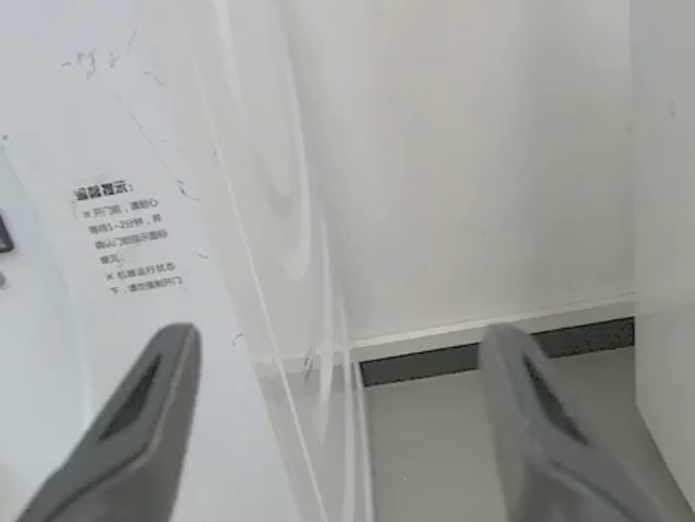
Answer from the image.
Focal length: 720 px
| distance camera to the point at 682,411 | 63 cm |
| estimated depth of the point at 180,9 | 29 cm |
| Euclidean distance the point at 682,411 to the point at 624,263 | 27 cm |
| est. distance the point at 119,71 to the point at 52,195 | 5 cm |
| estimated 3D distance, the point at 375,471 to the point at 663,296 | 37 cm |
